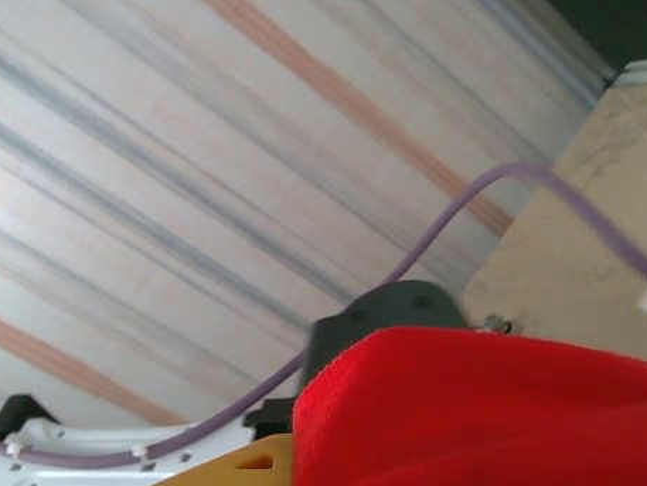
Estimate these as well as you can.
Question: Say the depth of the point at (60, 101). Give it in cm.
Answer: 68.1 centimetres

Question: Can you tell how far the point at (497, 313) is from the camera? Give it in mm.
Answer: 708 millimetres

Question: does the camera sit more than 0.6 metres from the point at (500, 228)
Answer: yes

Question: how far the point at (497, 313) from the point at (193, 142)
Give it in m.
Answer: 0.449 metres

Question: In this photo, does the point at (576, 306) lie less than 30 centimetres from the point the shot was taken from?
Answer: no

